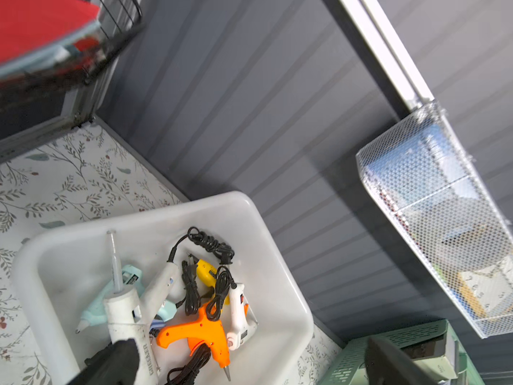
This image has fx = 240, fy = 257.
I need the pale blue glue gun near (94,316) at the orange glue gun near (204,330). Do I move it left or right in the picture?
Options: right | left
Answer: right
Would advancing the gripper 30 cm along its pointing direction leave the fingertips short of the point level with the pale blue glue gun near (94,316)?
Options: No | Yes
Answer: No
